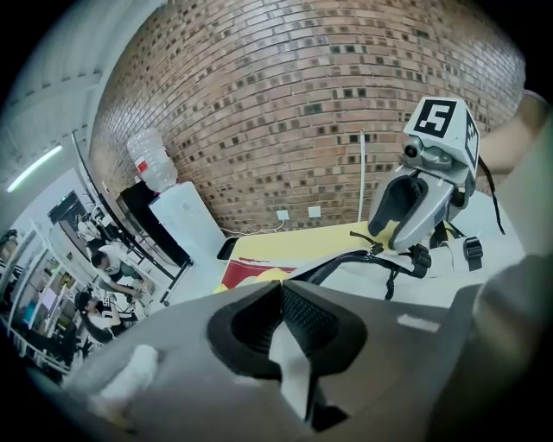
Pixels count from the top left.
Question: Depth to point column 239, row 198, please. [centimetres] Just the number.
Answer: 101.3

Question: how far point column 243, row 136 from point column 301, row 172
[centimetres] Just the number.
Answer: 42.1

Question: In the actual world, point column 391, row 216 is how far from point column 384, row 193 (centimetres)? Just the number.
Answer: 3.6

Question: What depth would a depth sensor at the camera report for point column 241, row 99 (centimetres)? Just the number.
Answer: 56.7

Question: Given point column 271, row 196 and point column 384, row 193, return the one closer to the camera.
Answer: point column 384, row 193

